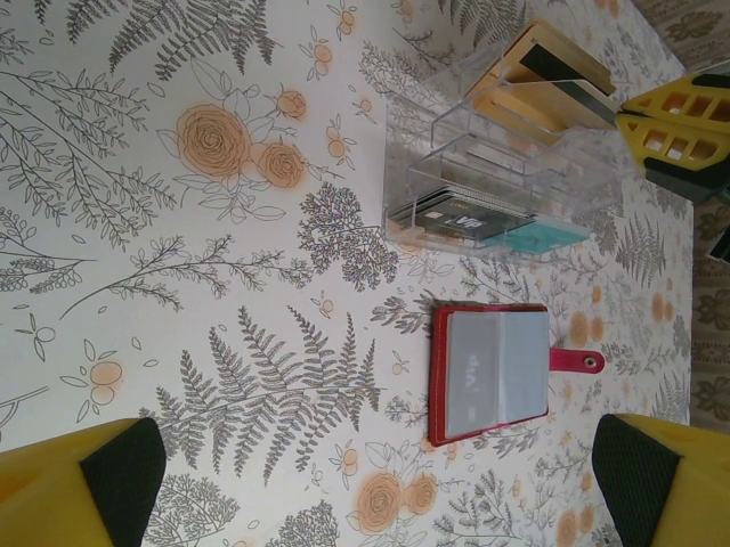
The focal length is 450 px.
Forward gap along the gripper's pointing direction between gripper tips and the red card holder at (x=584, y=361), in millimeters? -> 272 mm
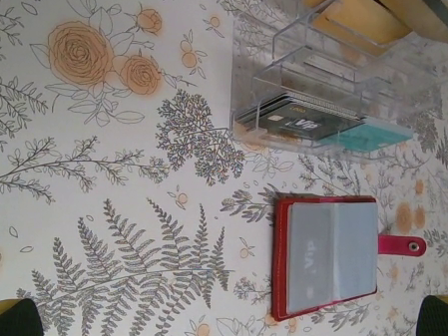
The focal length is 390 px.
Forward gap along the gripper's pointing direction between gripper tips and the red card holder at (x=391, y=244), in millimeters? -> 279 mm
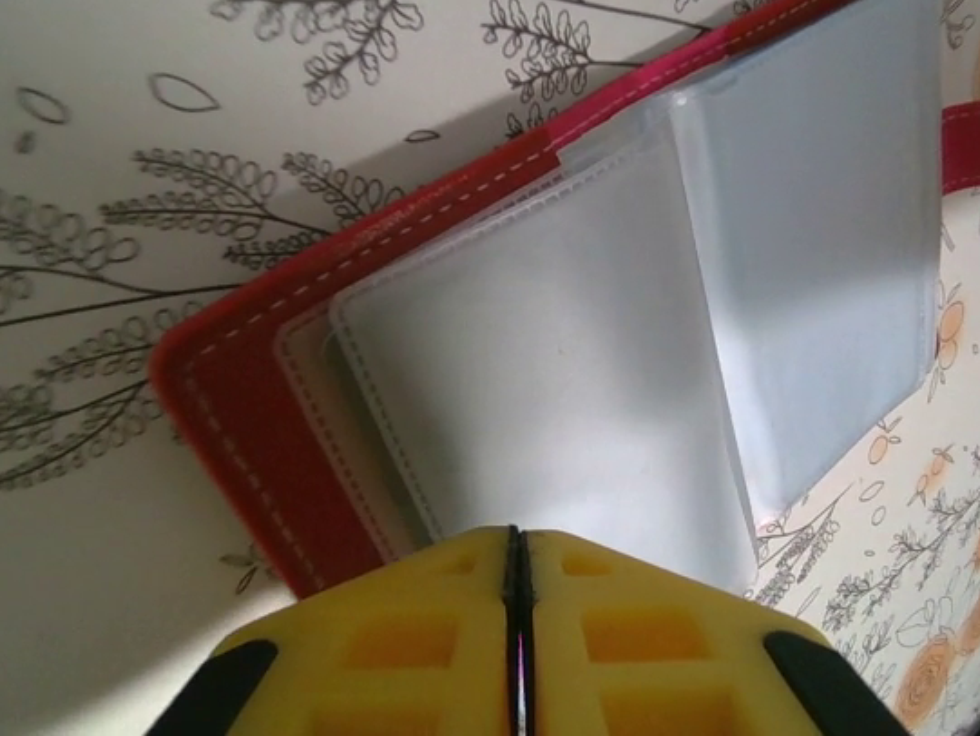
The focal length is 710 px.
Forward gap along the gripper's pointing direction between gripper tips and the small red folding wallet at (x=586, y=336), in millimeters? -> 23 mm
